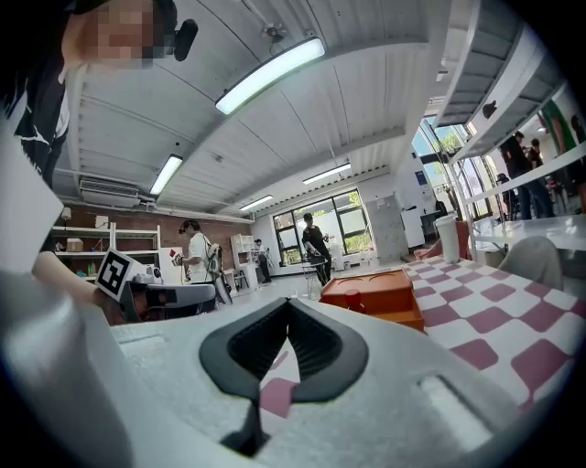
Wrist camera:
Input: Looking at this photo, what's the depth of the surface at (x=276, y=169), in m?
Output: 3.165
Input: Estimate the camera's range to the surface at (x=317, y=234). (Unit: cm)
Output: 270.2
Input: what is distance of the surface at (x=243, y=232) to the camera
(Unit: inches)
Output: 216.1
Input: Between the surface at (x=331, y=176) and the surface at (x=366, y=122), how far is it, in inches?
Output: 83.6
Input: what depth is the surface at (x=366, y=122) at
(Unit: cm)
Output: 203.0
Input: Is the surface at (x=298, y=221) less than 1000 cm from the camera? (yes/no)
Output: Yes.
